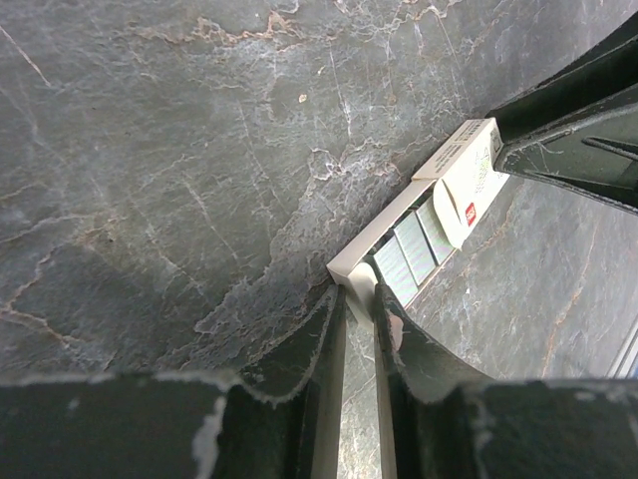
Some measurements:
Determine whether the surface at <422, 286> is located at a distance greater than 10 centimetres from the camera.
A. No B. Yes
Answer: B. Yes
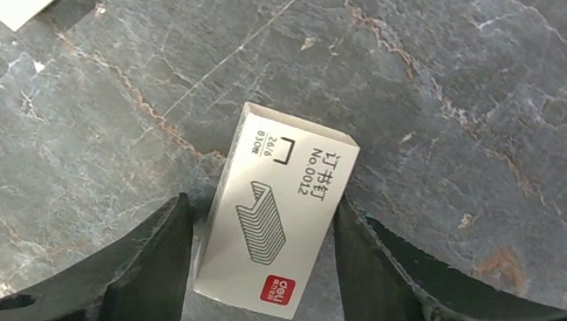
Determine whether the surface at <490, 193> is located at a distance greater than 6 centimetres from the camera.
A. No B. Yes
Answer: B. Yes
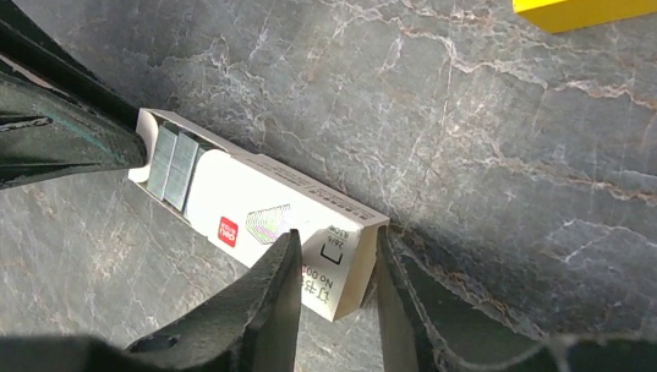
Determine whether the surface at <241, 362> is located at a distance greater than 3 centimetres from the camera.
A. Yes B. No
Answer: A. Yes
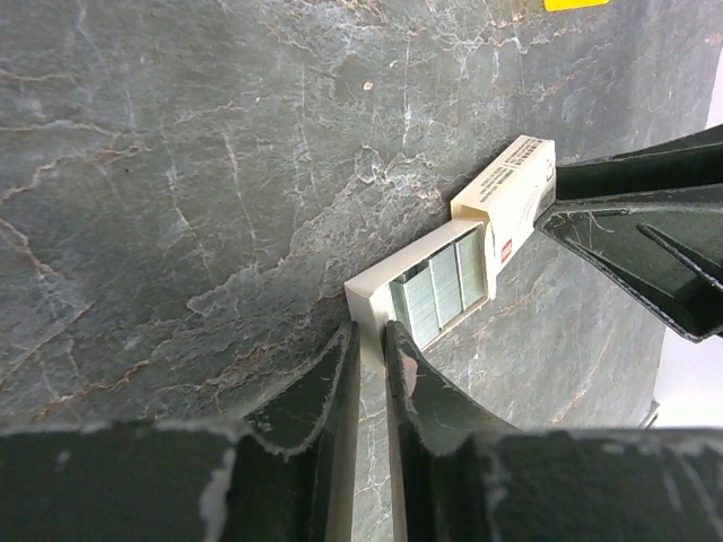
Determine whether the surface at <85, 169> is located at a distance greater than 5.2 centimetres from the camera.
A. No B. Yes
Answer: B. Yes
